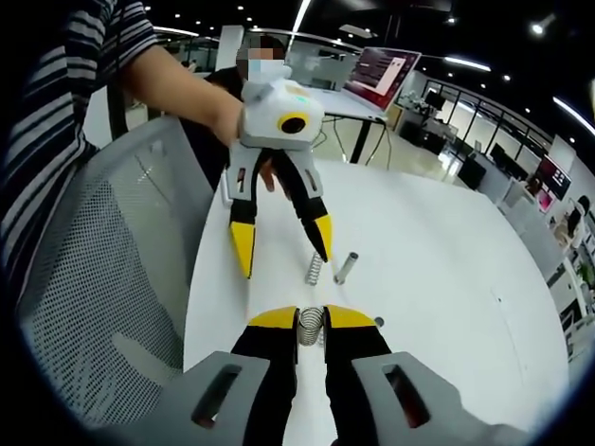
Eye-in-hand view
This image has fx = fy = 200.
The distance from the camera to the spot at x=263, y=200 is 36.8 cm.
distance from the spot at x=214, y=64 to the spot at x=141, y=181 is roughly 520.0 cm
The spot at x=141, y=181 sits 19.8 cm from the camera.
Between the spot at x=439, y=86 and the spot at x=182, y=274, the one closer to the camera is the spot at x=182, y=274.
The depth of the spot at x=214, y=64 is 337.5 cm.
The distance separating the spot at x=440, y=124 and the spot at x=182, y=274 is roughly 529.9 cm.
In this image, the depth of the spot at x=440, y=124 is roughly 342.6 cm.
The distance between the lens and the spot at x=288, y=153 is 20.5 cm.
